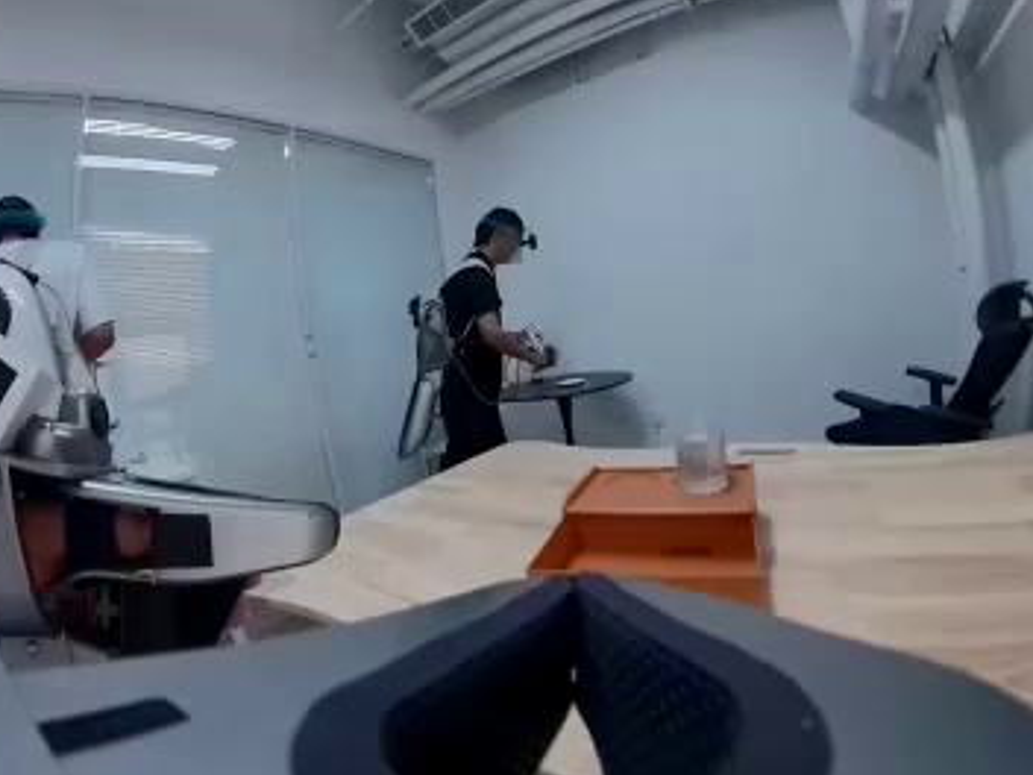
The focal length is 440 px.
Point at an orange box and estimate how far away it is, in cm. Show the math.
Position in the image: (629, 524)
Endpoints: (564, 510), (759, 537)
Apparent size = sqrt((759 - 564)^2 + (537 - 510)^2) = 197 px
Actual size: about 24.3 cm
Distance from the camera = focal length * actual size / apparent size = 440 * 24.3 / 197 = 54.3 cm
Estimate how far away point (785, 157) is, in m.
2.118
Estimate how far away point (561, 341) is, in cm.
291.4
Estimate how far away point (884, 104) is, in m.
1.820
